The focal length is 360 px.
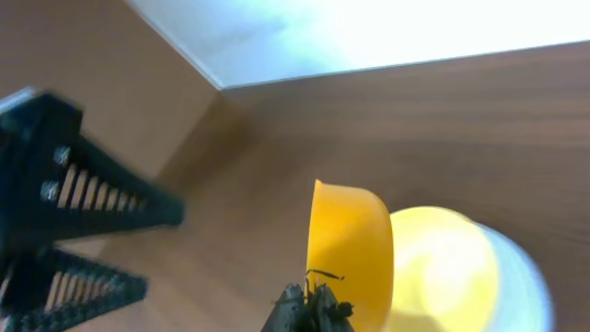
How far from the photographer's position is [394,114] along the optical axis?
19.98 inches

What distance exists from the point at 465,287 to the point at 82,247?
861 millimetres

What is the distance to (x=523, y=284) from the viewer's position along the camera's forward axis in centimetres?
24.9

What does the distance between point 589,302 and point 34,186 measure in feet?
1.149

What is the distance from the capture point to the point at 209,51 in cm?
87.7

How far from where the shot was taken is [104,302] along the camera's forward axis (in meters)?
0.236

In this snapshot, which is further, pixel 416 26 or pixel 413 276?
pixel 416 26

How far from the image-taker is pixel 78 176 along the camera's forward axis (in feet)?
0.576

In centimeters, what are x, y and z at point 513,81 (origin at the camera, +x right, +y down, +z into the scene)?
(26.0, -10.0, 41.1)

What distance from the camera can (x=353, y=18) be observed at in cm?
54.4

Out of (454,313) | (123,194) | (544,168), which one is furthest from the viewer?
(544,168)

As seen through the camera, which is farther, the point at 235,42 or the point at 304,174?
the point at 235,42

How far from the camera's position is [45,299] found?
0.720 feet

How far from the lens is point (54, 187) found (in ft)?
0.517

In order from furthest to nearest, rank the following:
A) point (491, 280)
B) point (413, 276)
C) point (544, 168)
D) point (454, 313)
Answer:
point (544, 168) > point (413, 276) > point (454, 313) > point (491, 280)

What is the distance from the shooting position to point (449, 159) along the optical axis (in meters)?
0.402

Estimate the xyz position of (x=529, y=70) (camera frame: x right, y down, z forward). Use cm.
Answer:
(27.6, -11.2, 40.6)

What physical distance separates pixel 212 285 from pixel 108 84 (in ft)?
1.891

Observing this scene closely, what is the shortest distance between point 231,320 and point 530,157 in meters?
0.399

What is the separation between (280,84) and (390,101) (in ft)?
1.108

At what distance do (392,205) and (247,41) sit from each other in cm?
50.1

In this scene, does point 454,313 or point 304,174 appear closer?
point 454,313

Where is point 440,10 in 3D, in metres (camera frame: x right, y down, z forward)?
(0.188, -0.201, 0.453)
